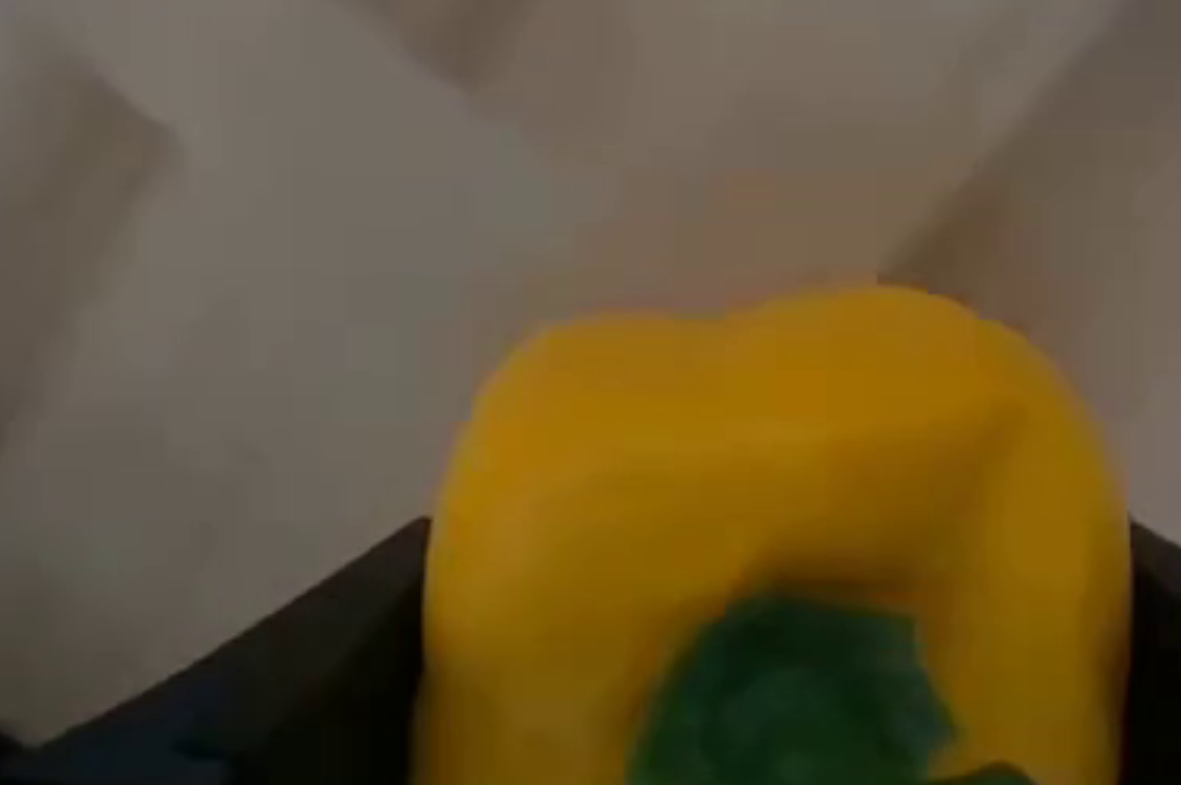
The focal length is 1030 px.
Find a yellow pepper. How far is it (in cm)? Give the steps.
Position in the image: (824, 447)
Endpoints: (425, 620), (1125, 620)
Size in the image = 1125 - 425 = 700 px
Actual size ≈ 5.9 cm
Distance from the camera = focal length · actual size / size in the image = 1030 · 5.9 / 700 = 8.7 cm
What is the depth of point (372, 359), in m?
0.15
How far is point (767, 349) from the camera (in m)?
0.09
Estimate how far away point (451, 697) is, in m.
0.09
